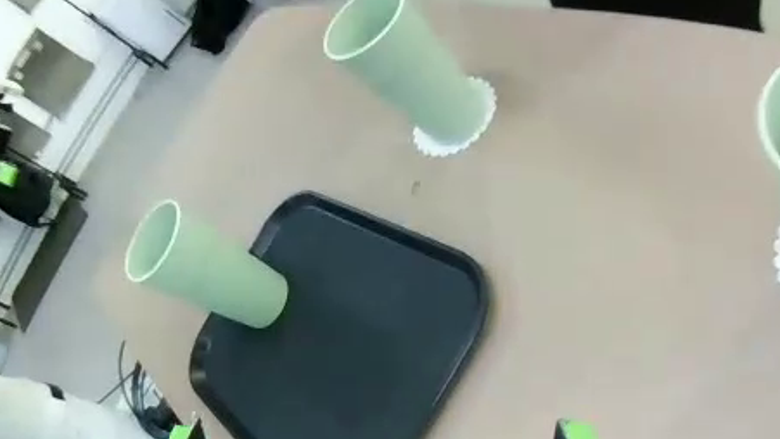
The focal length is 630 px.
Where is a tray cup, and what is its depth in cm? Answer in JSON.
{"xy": [381, 38], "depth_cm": 48.0}
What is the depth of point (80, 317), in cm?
307.5
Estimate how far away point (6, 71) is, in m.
3.39
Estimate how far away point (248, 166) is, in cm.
83.8
